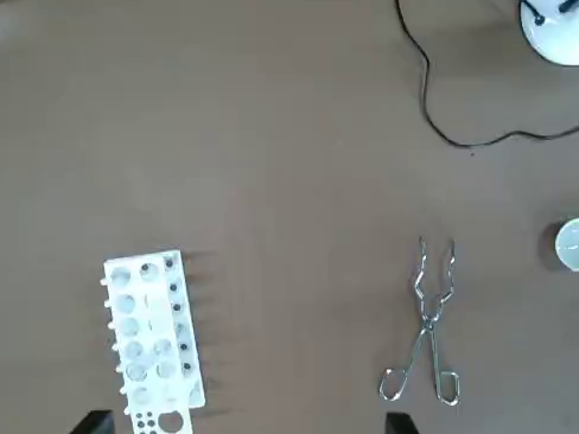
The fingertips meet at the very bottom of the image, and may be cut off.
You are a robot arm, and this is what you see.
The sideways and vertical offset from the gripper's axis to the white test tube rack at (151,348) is 147 mm to the left and 91 mm down.
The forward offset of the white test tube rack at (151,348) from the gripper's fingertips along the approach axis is 377 mm.
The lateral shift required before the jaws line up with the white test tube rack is 147 mm to the left.
